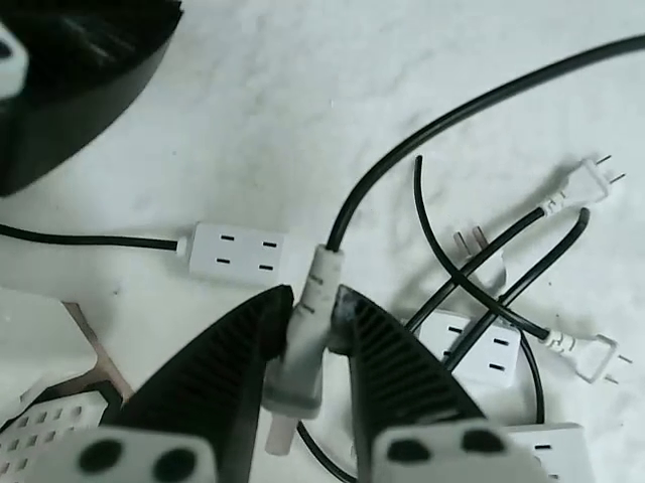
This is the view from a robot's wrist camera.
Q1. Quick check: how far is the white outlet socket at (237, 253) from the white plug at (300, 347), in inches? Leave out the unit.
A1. 5

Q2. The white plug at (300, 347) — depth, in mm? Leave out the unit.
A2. 122

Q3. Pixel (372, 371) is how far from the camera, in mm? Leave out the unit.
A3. 98

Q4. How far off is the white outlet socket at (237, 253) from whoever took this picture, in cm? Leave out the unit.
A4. 24

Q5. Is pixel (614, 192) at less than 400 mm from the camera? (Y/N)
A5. Y

